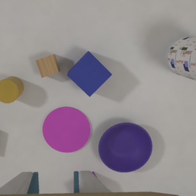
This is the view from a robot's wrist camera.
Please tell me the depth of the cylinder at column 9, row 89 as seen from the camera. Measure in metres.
0.40m.
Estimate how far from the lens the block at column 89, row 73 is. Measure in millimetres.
395mm.
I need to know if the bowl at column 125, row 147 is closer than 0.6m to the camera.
Yes.
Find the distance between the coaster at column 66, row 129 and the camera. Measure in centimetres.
46cm.
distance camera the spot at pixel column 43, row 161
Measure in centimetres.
48cm.
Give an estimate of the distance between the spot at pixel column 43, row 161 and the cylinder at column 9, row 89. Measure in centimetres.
17cm.
